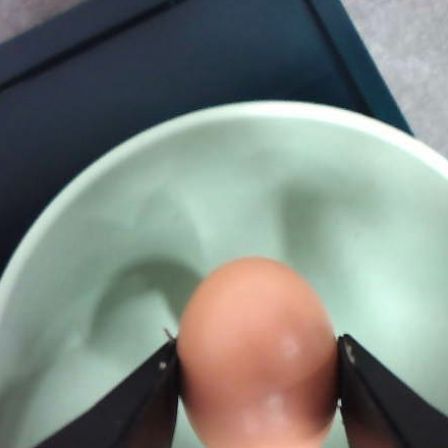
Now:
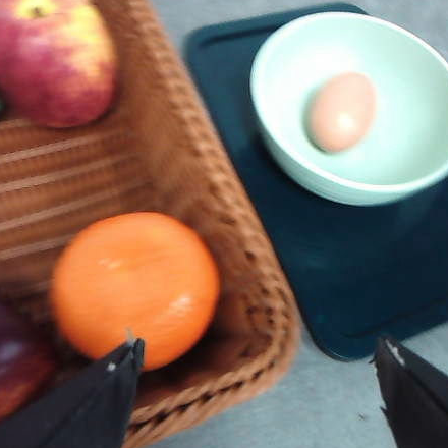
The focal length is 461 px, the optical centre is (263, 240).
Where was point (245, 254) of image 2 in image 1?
out of view
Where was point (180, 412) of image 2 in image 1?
out of view
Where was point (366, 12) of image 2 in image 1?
out of view
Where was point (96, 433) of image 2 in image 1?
on the gripper
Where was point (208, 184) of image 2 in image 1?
out of view
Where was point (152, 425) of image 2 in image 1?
out of view
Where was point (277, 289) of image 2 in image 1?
out of view
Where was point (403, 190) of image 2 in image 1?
out of view
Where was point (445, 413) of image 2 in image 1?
on the gripper
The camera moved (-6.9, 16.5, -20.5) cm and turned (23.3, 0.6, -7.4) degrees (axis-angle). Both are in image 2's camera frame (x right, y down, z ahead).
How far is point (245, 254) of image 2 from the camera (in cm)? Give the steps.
Match in image 1: out of view, so can't triangulate
Estimated depth ≈ 23.2 cm
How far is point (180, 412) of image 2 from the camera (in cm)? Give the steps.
Match in image 1: out of view, so can't triangulate
Estimated depth ≈ 19.5 cm
